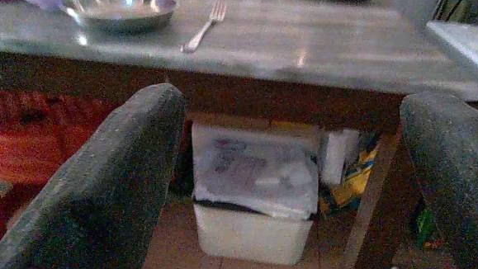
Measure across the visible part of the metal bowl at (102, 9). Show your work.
Actual size ≈ 14.6 cm
Opposite edges: (62, 9), (174, 9)
Size in pixels = 174 − 62 = 112 px
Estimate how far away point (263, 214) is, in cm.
84.6
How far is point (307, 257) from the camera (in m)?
0.969
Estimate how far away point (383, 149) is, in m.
0.493
